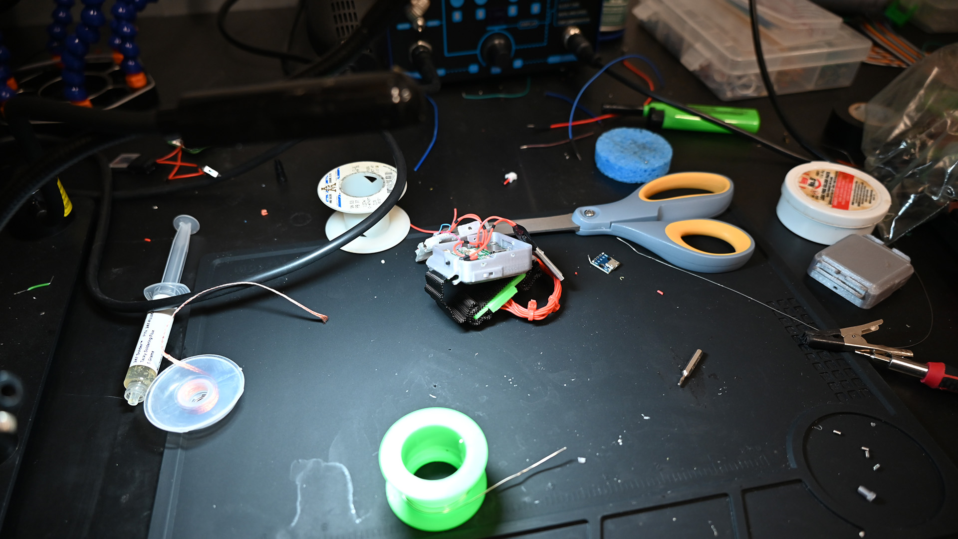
The segment joining the flux syringe at (159, 318) and the scissors at (664, 220) has a length of 32.4 cm.
